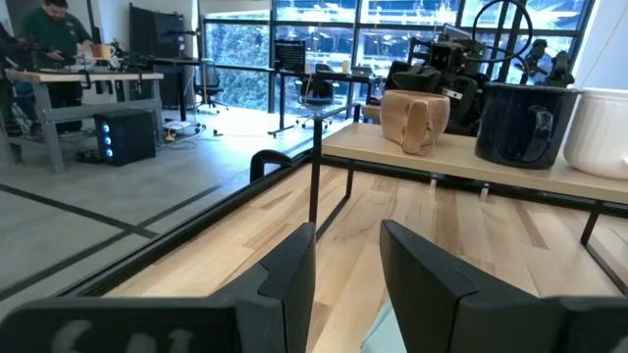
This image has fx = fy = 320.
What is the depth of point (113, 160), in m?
2.903
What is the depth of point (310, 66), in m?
3.902
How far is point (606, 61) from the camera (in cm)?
302.8
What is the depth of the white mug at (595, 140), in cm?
31.6
